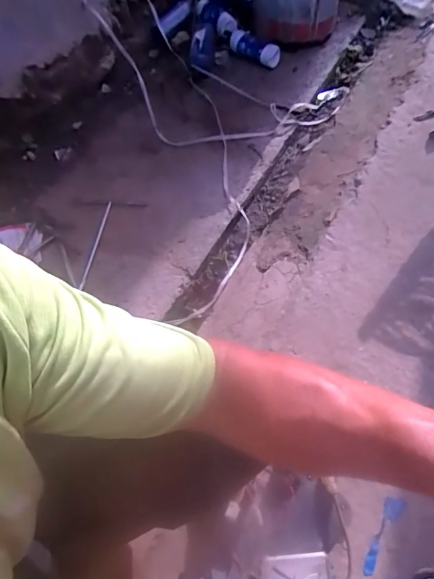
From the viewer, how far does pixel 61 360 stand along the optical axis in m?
0.24

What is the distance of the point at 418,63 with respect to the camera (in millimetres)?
1268

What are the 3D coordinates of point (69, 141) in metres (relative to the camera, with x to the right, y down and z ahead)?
(-0.390, -0.395, 1.206)

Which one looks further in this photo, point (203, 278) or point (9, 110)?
point (9, 110)

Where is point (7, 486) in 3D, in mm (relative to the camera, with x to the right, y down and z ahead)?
(-121, 118, 241)

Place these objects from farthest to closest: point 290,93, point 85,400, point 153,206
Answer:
point 290,93
point 153,206
point 85,400

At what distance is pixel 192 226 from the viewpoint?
99.6 centimetres

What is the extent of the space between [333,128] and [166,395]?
1118 millimetres

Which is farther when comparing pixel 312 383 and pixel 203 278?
pixel 203 278

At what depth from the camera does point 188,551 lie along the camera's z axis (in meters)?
0.63

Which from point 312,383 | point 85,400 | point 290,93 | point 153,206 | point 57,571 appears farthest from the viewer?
point 290,93

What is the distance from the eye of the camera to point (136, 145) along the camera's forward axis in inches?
47.64

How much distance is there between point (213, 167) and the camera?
109.4 cm

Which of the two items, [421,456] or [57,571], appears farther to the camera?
[57,571]

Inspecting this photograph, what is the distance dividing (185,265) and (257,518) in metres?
0.57

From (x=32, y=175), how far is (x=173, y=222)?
1.395ft

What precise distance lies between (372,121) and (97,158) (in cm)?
81.0

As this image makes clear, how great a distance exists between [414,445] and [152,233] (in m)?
0.88

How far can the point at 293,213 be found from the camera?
39.28 inches

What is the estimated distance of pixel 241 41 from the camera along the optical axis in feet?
4.41

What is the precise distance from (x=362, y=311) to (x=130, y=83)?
1.01 m

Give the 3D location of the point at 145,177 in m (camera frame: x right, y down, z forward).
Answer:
(-0.181, -0.293, 1.146)

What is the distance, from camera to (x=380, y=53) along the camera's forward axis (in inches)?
52.69
